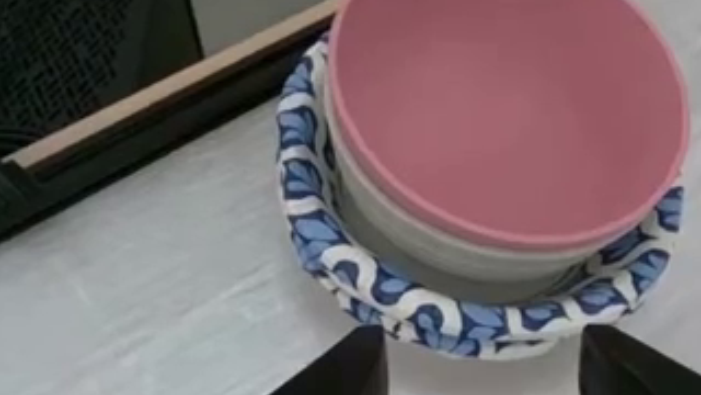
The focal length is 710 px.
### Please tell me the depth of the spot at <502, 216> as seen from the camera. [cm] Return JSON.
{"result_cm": 28.2}

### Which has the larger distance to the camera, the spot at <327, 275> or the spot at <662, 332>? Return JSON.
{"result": "spot at <662, 332>"}

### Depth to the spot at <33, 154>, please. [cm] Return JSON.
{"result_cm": 36.0}

